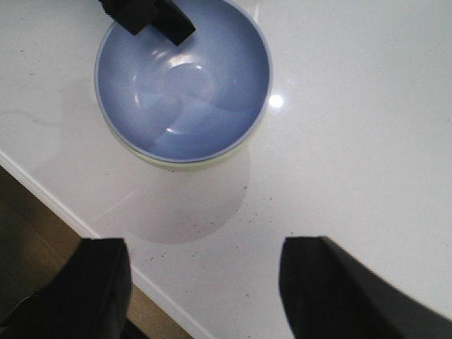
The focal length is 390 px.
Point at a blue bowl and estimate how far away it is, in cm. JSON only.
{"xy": [185, 102], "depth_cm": 35.5}
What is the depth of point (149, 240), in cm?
32.6
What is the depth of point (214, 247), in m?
0.322
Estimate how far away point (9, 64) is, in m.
0.402
